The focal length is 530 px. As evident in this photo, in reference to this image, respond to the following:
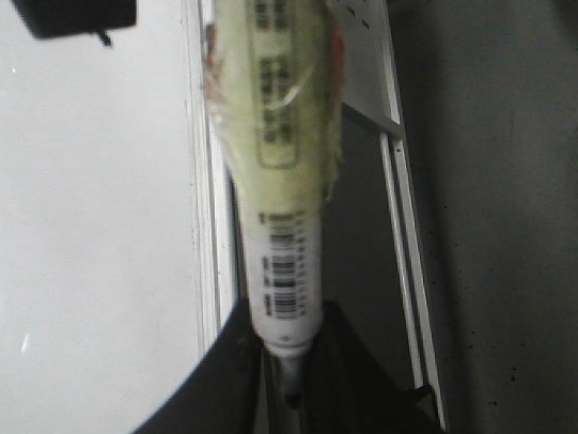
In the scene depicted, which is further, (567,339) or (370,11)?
(567,339)

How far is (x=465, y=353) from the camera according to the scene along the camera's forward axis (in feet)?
3.295

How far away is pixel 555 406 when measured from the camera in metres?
0.912

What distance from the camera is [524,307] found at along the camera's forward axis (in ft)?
3.132

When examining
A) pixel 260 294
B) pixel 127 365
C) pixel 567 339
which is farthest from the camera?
pixel 567 339

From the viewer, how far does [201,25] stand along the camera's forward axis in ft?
0.929

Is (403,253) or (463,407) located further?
(463,407)

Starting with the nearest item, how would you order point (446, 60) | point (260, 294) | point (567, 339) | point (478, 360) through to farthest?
point (260, 294) < point (567, 339) < point (478, 360) < point (446, 60)

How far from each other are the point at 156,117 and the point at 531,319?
2.850 feet

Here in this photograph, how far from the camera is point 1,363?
23.9 centimetres

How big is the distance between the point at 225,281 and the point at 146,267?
0.039m

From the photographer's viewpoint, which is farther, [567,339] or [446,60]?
[446,60]

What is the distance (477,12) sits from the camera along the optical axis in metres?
1.071

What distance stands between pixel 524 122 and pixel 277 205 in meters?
1.023

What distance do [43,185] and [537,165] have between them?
0.916m

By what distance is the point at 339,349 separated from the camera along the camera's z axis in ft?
0.302

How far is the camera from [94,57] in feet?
0.890

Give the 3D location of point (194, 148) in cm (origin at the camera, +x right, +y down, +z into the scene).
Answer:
(-4.8, -3.5, 26.9)

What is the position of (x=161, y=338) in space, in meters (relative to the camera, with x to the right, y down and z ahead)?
(-0.059, 0.056, 0.249)

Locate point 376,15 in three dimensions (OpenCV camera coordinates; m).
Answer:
(0.120, -0.276, 0.712)

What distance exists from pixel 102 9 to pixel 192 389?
0.230 ft

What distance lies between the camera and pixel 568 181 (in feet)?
3.066
